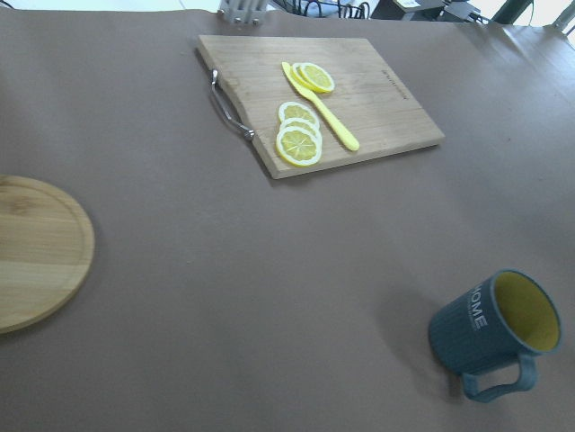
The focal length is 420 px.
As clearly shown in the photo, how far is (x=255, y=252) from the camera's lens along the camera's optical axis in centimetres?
42.4

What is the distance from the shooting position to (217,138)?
0.49 metres

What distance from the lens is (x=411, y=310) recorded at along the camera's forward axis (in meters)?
0.46

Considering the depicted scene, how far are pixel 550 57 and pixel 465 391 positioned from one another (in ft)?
3.62

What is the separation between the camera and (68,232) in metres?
0.35

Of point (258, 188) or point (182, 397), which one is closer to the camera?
point (182, 397)

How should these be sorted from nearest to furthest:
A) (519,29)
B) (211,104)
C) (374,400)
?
1. (374,400)
2. (211,104)
3. (519,29)

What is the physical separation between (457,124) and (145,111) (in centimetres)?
53.0

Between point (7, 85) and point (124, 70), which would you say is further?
point (124, 70)

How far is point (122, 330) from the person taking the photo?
334mm

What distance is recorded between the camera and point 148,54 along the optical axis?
0.53 meters

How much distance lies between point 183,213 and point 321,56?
378mm

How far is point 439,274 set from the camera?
1.665 feet

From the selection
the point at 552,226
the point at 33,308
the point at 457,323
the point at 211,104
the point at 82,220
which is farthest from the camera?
the point at 552,226

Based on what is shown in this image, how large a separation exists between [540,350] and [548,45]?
1169mm

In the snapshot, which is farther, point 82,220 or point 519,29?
point 519,29

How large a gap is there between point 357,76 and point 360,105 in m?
0.07

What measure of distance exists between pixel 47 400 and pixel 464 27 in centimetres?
111.5

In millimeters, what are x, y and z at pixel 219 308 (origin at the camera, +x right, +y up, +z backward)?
(-61, -81, -376)

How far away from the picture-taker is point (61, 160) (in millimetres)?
399

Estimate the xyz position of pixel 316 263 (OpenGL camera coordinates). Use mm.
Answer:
(31, -48, -445)

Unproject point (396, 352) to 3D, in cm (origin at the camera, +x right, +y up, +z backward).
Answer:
(10.9, -13.5, -42.1)

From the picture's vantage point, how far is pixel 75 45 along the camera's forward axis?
490 mm
